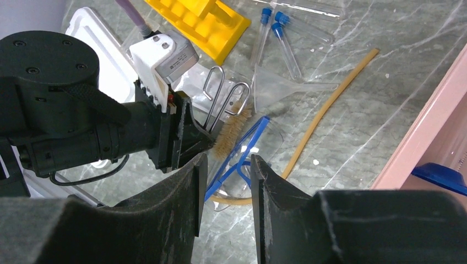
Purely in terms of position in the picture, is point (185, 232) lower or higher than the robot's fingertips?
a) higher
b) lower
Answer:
b
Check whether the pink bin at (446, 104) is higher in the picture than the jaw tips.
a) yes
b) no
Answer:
a
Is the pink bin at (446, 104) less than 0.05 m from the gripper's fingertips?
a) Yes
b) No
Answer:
b
